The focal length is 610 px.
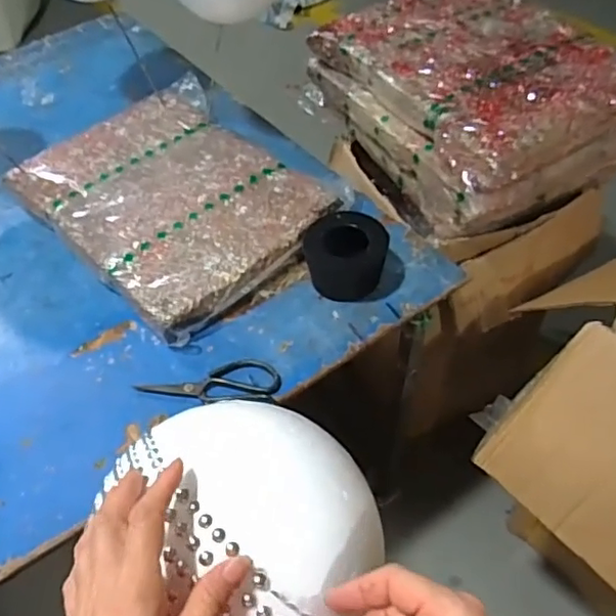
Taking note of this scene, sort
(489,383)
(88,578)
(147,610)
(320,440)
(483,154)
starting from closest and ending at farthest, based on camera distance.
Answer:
(147,610) → (88,578) → (320,440) → (483,154) → (489,383)

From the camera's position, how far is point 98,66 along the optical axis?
4.633ft

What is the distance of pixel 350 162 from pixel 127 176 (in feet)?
1.397

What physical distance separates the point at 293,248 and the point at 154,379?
28.2 centimetres

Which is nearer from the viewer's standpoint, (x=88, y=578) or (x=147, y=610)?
(x=147, y=610)

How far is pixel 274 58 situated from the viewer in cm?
256.5

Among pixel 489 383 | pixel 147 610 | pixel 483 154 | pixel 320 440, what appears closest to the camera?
pixel 147 610

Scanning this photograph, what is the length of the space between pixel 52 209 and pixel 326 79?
580mm

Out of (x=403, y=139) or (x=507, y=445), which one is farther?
(x=403, y=139)

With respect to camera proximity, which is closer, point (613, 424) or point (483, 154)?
point (613, 424)

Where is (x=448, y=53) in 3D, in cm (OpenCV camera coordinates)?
(24.1, -43.7, 107.7)

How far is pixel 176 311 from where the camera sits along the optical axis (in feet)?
2.691

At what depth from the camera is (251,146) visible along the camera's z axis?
107.5 cm

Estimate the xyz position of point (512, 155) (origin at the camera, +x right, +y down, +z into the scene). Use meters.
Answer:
(0.298, -0.223, 0.915)

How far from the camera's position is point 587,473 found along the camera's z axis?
31.78 inches

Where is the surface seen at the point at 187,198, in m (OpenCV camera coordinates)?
(-0.195, -0.177, 0.980)

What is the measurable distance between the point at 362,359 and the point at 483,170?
0.628m

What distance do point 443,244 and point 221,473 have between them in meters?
0.773

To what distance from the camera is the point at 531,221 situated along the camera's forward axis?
106.3 cm

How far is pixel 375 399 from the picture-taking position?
1.407 metres

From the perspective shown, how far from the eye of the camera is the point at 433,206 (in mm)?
1027

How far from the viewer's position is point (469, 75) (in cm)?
103.1

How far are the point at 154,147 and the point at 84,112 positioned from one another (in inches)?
13.11
